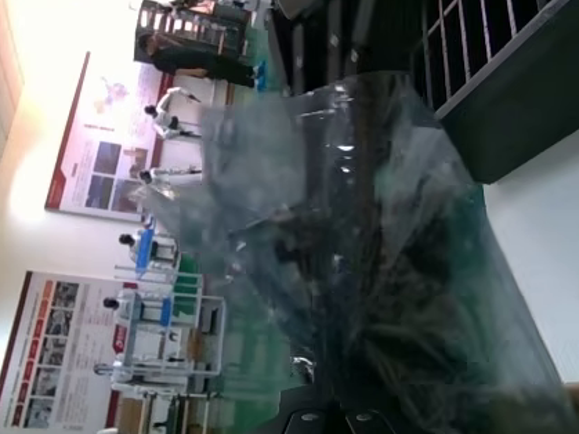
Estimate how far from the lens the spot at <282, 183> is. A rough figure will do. Approx. 20 centimeters.
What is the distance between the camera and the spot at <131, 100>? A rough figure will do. Approx. 761 centimeters.
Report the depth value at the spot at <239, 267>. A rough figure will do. Approx. 20 centimeters.
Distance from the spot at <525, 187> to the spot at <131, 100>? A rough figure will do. Approx. 766 centimeters.
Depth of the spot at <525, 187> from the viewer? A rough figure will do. Approx. 54 centimeters.
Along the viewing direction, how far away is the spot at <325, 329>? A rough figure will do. Approx. 19 centimeters.
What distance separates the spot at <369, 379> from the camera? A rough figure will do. Approx. 18 centimeters.
